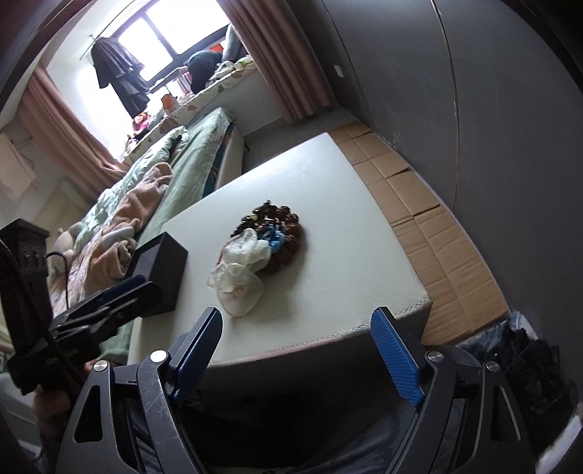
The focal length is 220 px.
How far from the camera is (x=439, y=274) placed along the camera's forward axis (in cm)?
56.2

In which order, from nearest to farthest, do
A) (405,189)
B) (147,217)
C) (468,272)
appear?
1. (468,272)
2. (147,217)
3. (405,189)

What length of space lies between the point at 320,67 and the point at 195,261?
5.815 ft

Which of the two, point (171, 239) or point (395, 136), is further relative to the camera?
point (395, 136)

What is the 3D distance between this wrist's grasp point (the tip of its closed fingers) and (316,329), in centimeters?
6.8

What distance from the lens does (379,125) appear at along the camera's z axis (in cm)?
98.4

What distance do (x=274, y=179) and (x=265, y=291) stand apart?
0.210m

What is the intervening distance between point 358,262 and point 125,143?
107.51 inches

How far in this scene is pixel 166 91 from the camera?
1363mm

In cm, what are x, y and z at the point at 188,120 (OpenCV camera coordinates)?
(-88.6, -109.3, 149.2)

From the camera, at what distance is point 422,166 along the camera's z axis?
2.418 feet

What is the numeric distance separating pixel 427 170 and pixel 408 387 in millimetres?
871

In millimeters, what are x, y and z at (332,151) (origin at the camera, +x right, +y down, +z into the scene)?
(61, -161, 338)

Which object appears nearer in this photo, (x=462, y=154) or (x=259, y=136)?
(x=462, y=154)

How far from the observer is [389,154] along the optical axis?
0.953 meters

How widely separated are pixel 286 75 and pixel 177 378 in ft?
5.820

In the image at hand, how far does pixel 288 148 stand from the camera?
1.424m

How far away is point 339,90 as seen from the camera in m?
1.315

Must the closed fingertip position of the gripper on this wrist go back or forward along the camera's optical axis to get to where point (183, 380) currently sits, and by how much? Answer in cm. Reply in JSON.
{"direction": "back", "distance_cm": 6.6}

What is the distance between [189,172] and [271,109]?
4.064ft

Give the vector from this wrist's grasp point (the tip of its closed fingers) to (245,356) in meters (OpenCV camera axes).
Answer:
(-0.050, 0.067, 0.071)

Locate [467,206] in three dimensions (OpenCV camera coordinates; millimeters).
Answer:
(525, -135, 523)

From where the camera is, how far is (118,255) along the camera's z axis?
17.65 inches

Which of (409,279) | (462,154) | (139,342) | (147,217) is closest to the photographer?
(409,279)

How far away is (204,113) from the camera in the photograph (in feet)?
4.892

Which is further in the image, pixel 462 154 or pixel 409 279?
pixel 462 154

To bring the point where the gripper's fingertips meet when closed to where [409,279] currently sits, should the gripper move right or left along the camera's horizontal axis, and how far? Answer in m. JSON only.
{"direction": "right", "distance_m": 0.096}
